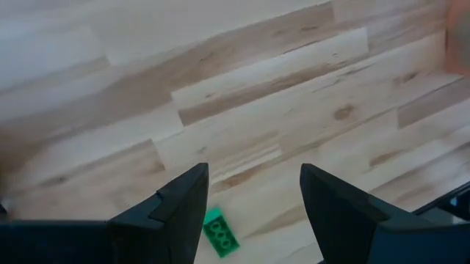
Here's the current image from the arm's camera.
Input: how much distance between gripper fingers and the small green studded plastic brick
[centimetres] Return JSON.
Output: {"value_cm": 24.7}
